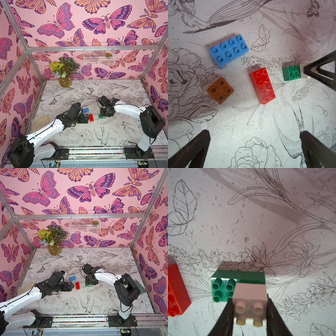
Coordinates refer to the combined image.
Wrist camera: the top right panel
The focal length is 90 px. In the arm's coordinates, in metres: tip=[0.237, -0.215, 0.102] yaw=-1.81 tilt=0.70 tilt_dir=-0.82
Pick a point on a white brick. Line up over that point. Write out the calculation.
White brick: pixel (303, 71)
Where the gripper would land: (235, 116)
Offset right in the picture ≈ 0.148 m
Offset up in the picture ≈ 0.085 m
Picture right, in the arm's axes = (cos(yaw), sin(yaw)) = (cos(-1.81), sin(-1.81)) = (-0.237, -0.972)
Picture up, in the arm's axes = (-sin(yaw), cos(yaw)) = (0.972, -0.237)
Move = offset right × picture right + offset up × picture up = 0.148 × (-0.237, -0.972) + 0.085 × (0.972, -0.237) = (0.048, -0.164) m
Goal = tip + move = (0.237, -0.215) + (0.048, -0.164) = (0.285, -0.379) m
Length of the move = √(0.048² + (-0.164)²) = 0.171 m
Lined up before moving (within 0.02 m)? 0.171 ≥ 0.02, so no
